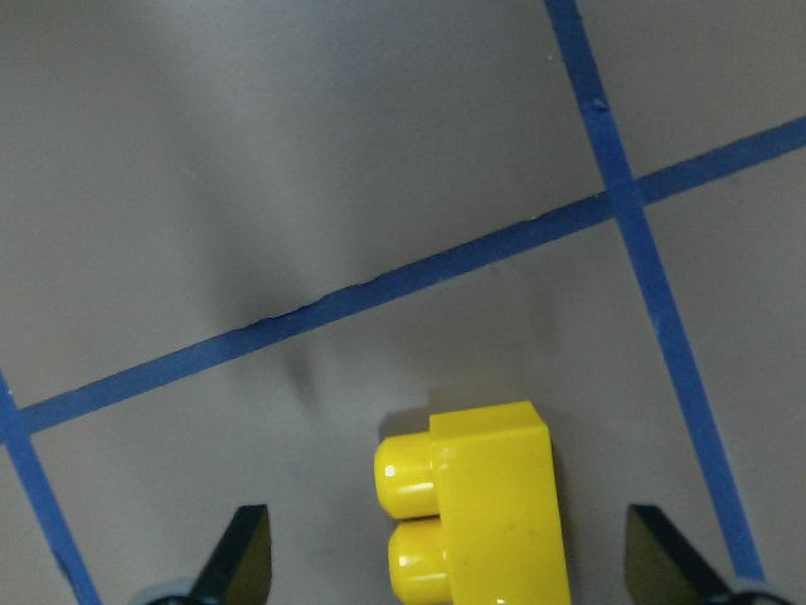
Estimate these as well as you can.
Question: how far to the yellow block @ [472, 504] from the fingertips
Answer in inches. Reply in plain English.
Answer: The gap between the jaw tips and the yellow block @ [472, 504] is about 1.2 in.

